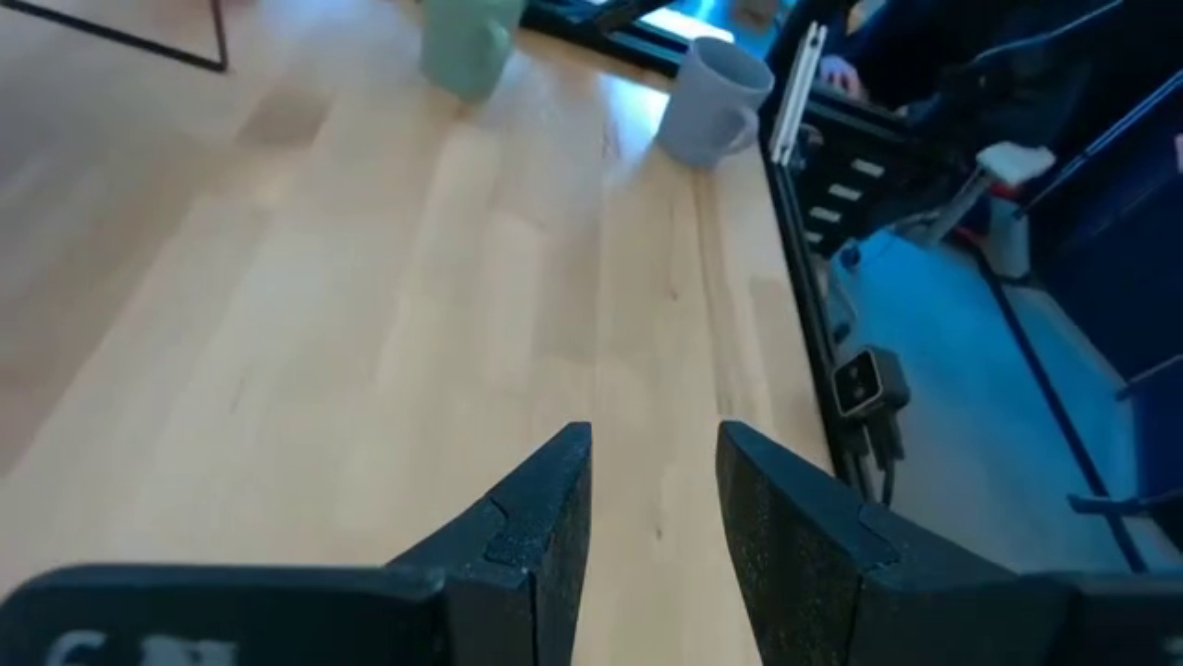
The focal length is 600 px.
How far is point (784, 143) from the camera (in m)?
0.68
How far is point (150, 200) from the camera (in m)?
0.39
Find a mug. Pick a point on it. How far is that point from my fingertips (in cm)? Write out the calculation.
Where the fingertips would meet: pixel (652, 443), depth ≈ 11.0 cm
Mug: pixel (708, 128), depth ≈ 57.4 cm
Forward = object depth − fingertip depth = 57.4 − 11.0 = 46.4 cm
Right of the fingertips ≈ 9.8 cm
Down from the fingertips ≈ -22.2 cm
Distance = √(forward² + right² + down²) = √(46.4² + 9.8² + (-22.2)²) = 52.4 cm
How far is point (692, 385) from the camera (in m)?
0.45
